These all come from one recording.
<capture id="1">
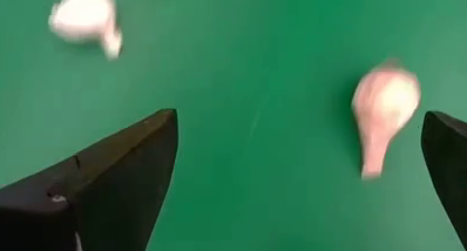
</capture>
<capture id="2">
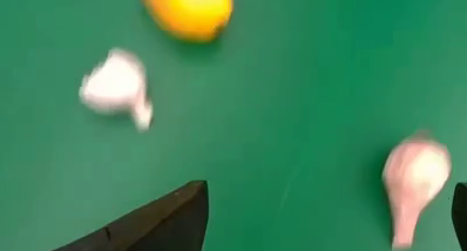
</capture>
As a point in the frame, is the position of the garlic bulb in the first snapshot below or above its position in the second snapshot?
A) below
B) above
B
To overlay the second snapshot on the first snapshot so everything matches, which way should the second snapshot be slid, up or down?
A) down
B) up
B
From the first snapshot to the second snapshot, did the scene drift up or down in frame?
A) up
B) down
B
